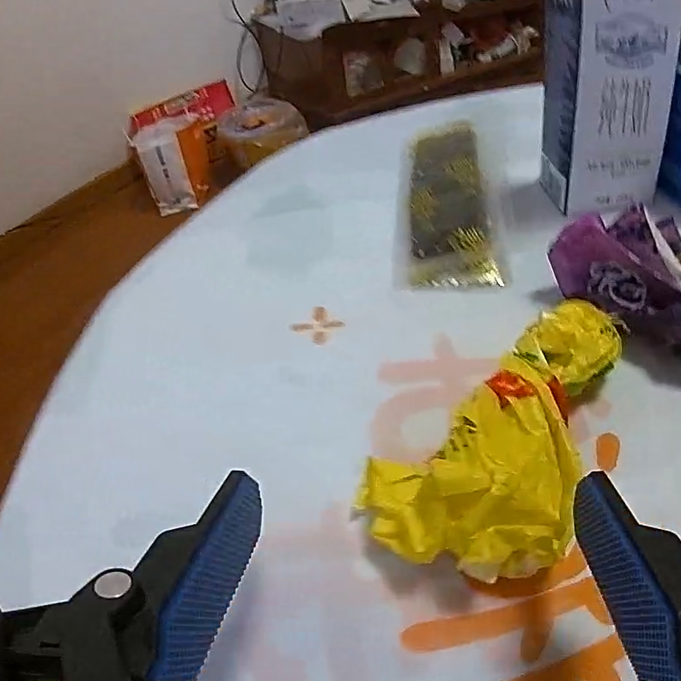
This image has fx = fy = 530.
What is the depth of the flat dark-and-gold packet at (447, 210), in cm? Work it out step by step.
Physical span ≈ 3.9 cm
Opposite edges: (406, 219), (489, 202)
Span in pixels = √((489 - 406)² + (219 - 202)²) = 85 px
Depth = focal length × physical span / span in pixels = 530 × 3.9 / 85 = 24.3 cm
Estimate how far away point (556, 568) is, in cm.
13.5
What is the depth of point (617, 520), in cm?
9.1
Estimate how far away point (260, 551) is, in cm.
14.2
